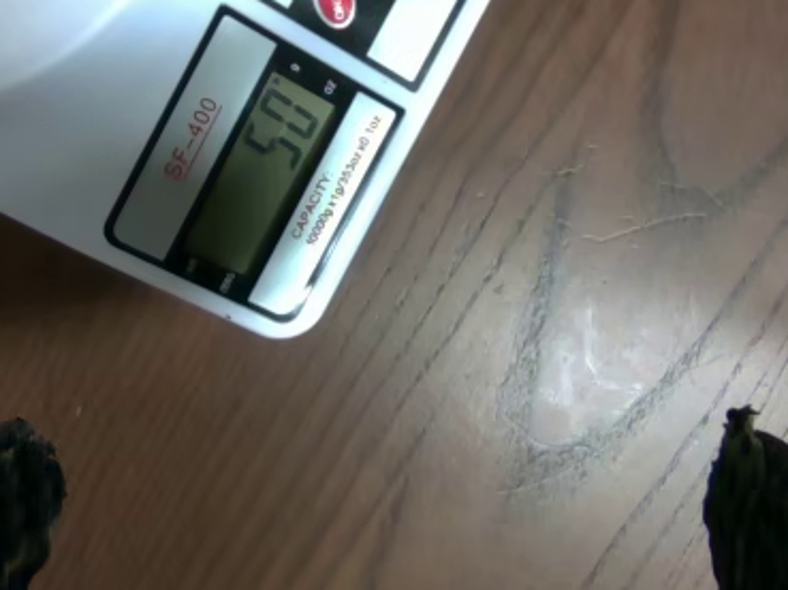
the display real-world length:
5.2 cm
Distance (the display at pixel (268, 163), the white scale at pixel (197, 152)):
1.8 cm
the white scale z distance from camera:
18.0 cm
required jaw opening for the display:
2.0 cm
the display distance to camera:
18.5 cm
